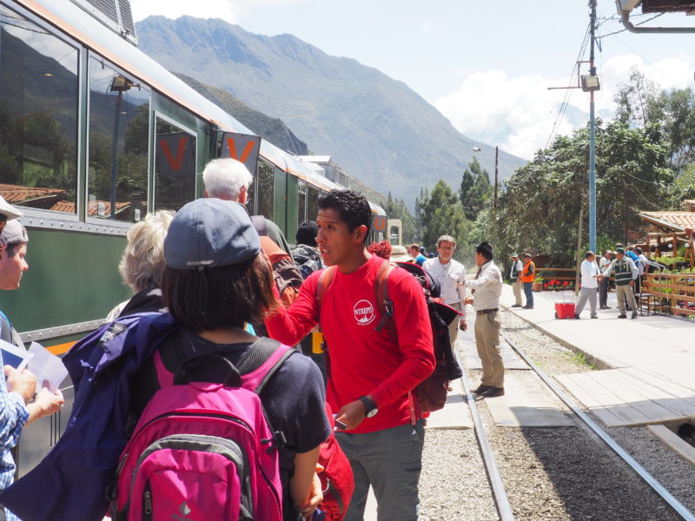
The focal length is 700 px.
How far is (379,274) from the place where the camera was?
3.00m

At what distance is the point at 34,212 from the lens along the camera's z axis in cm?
392

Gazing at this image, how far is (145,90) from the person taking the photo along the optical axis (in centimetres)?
562

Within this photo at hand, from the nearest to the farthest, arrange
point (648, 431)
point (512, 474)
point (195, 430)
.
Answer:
point (195, 430) < point (512, 474) < point (648, 431)

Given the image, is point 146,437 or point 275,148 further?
point 275,148

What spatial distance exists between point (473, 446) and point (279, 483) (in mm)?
5433

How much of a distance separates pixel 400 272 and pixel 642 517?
125 inches

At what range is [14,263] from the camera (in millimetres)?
2826

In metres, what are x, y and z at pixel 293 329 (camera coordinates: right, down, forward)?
(-0.23, 0.30, 3.04)

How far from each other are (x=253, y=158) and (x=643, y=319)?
13426mm

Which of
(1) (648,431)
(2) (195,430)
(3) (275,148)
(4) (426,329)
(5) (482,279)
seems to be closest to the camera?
(2) (195,430)

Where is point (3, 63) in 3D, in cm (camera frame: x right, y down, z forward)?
(-180, -103, 368)

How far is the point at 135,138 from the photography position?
5488mm

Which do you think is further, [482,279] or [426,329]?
[482,279]

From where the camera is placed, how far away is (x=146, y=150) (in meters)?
5.75

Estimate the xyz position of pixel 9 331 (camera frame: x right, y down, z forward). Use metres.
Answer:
(-1.26, 0.27, 2.64)

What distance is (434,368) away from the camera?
10.1ft

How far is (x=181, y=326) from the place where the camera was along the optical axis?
1.73 meters

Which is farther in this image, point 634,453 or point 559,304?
point 559,304

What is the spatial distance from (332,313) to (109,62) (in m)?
2.94

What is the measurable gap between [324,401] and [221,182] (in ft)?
5.85

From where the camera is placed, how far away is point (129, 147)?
212 inches

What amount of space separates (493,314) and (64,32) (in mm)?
6045
